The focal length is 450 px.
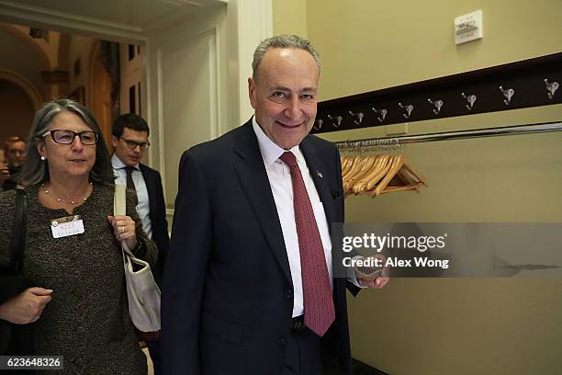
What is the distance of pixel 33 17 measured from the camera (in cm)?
273

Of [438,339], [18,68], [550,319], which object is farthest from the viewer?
[18,68]

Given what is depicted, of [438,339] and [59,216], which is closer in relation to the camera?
[59,216]

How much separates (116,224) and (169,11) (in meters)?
1.94

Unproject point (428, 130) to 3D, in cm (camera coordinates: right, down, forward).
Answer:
(70, -27, 214)

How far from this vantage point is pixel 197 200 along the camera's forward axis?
3.73ft

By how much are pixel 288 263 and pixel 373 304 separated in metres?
1.48

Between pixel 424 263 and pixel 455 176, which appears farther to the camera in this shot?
pixel 455 176

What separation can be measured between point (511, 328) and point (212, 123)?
1.85 m

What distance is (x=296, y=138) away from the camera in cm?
118

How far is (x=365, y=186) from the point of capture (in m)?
1.83

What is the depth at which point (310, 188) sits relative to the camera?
4.30ft

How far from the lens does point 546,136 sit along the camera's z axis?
173 cm

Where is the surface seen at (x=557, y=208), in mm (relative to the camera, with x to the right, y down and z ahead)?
(1040, 78, 1703)

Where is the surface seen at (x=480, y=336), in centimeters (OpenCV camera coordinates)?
(88, 66, 199)

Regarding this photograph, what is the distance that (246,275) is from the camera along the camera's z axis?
1.14m

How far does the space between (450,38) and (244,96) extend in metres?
1.09

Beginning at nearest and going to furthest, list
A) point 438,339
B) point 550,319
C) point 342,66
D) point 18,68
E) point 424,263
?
point 424,263 < point 550,319 < point 438,339 < point 342,66 < point 18,68

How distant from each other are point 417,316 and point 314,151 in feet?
4.20

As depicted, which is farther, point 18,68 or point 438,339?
point 18,68

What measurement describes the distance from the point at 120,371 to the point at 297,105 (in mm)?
942

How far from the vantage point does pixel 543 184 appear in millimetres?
1745

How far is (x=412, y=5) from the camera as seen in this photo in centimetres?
219
